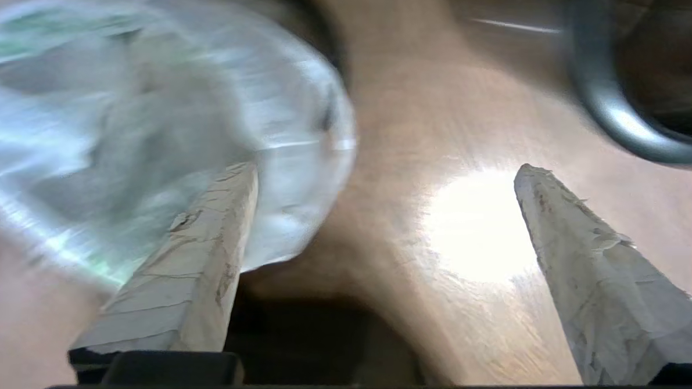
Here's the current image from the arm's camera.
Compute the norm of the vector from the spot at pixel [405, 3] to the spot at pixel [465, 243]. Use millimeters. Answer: 370 mm
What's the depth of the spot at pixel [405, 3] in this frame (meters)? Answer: 0.451 m
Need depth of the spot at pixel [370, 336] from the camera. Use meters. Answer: 0.608 m
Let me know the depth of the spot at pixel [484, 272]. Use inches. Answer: 24.8 in
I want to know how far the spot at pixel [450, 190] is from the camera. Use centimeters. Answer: 56.5 cm
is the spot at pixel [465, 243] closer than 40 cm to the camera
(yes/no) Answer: no
